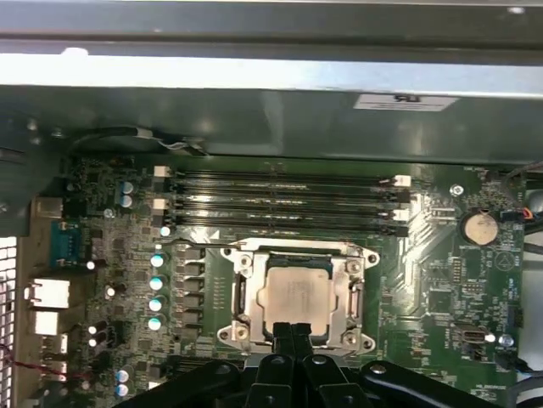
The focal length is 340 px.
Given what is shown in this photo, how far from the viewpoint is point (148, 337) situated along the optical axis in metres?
0.23

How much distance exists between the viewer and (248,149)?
0.20 meters

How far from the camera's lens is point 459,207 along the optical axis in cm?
21.5

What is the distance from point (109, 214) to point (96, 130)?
0.07 metres

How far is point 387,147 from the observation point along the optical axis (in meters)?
0.18

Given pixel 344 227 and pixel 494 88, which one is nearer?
pixel 494 88

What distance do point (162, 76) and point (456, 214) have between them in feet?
0.67

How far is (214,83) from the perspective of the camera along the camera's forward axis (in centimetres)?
7.3

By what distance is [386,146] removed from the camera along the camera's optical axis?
17.5cm

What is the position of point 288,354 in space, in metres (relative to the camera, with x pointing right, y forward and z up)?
(0.007, 0.124, -0.054)

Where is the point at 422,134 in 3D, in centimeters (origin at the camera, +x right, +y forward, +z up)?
(6.8, 14.9, 3.3)

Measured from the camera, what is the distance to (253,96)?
0.12 meters

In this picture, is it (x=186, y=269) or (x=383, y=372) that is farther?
(x=186, y=269)

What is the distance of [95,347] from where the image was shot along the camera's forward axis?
0.726 feet

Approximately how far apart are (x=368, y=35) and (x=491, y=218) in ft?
0.61

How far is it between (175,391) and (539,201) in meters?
0.25

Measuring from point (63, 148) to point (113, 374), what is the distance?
0.15 metres

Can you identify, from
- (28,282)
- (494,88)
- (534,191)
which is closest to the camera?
(494,88)

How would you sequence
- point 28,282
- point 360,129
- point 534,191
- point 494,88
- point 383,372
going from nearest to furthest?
point 494,88 < point 383,372 < point 360,129 < point 28,282 < point 534,191

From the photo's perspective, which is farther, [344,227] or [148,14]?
[344,227]

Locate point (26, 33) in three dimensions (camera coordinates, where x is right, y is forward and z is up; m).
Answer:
(-0.054, 0.074, 0.039)

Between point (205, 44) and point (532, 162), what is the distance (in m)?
0.21

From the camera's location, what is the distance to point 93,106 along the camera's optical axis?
0.14 metres
